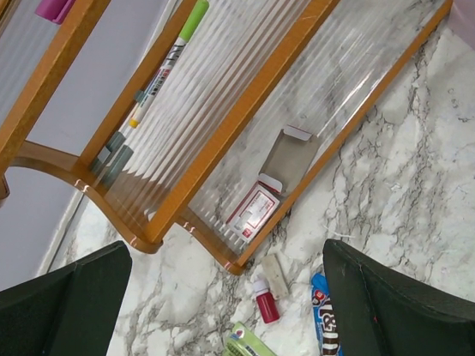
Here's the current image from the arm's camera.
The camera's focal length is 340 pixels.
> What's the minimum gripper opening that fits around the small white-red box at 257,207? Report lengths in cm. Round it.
4 centimetres
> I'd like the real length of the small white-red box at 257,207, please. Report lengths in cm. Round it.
7 centimetres
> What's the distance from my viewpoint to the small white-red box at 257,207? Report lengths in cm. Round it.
42 centimetres
